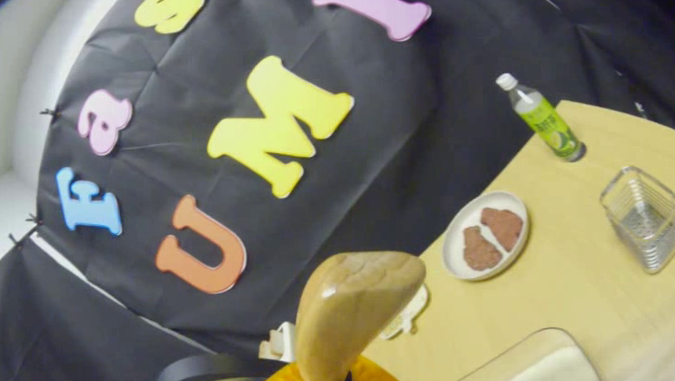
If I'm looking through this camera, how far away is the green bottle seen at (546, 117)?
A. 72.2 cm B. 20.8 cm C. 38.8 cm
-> C
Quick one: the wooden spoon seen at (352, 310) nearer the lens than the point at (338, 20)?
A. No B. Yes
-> B
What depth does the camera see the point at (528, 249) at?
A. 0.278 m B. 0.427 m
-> B
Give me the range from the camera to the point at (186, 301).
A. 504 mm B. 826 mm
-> B
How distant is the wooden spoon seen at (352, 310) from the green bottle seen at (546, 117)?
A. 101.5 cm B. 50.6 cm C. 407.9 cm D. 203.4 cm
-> B
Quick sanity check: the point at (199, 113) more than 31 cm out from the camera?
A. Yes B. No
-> A
